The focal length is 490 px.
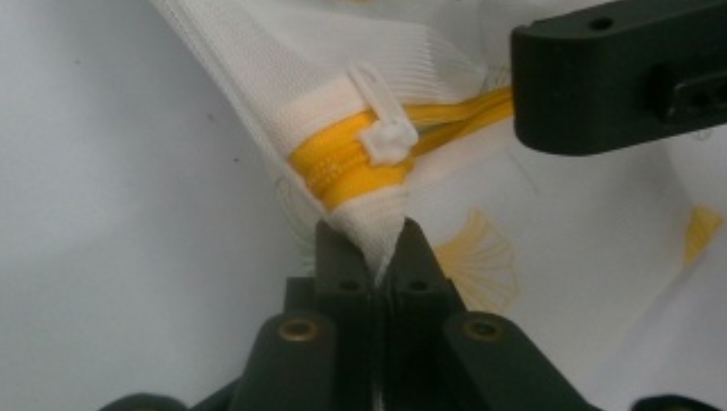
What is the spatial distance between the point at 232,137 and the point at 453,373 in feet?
0.321

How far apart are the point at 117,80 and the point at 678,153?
9.35 inches

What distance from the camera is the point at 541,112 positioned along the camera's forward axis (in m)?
0.093

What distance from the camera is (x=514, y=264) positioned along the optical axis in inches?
6.81

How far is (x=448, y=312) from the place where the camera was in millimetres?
77

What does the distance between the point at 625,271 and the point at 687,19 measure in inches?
4.85

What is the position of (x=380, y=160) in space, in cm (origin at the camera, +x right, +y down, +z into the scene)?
(0.3, -0.8, 9.0)

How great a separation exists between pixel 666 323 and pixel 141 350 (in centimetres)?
18.9

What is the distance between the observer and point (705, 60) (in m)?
0.100

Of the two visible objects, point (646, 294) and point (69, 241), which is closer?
point (69, 241)

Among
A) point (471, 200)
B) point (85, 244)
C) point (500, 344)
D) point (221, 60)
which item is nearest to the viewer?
point (500, 344)

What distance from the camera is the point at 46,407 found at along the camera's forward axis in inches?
3.85

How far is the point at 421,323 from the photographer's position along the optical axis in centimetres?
7.7

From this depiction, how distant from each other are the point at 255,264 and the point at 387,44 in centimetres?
8.5

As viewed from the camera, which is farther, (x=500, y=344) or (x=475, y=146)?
(x=475, y=146)

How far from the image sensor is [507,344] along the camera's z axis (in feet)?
0.225

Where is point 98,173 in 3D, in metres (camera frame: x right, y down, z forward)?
(-0.067, -0.008, 0.119)

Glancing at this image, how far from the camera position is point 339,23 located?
6.43 inches

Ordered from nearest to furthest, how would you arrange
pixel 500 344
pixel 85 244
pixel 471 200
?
pixel 500 344
pixel 85 244
pixel 471 200

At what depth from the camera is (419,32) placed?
174mm

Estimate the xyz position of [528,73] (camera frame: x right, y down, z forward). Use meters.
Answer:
(0.029, -0.023, 0.092)

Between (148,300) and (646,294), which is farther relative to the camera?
(646,294)

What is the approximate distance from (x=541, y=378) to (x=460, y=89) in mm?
132
